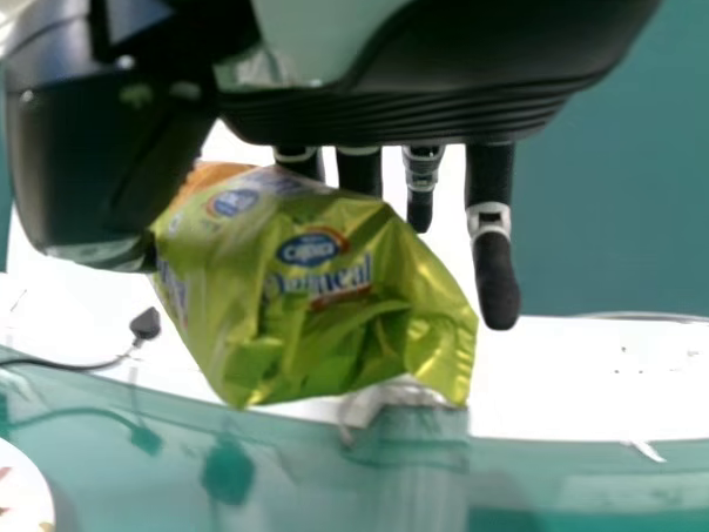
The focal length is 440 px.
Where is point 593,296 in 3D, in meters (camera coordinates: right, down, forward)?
(0.246, 0.032, 0.417)

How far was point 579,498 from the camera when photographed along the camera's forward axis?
0.727 feet

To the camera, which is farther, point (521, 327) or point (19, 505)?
point (521, 327)

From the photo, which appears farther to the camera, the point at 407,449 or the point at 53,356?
the point at 53,356

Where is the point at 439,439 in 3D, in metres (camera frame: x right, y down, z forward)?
(0.066, 0.138, 0.332)

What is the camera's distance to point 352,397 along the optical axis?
1.212 feet

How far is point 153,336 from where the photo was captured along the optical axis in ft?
1.452

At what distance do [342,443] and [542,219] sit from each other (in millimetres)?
296

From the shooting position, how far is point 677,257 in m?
0.390

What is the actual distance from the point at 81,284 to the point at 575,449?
60.7 centimetres

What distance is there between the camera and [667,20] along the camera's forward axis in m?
0.393

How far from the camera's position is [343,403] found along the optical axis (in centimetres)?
37.3

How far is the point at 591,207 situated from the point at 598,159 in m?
0.053

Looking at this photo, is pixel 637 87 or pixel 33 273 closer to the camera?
pixel 637 87

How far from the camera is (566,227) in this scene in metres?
0.425

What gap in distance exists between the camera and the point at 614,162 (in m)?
0.411

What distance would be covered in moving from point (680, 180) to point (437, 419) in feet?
1.166

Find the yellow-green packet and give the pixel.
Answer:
(316, 309)
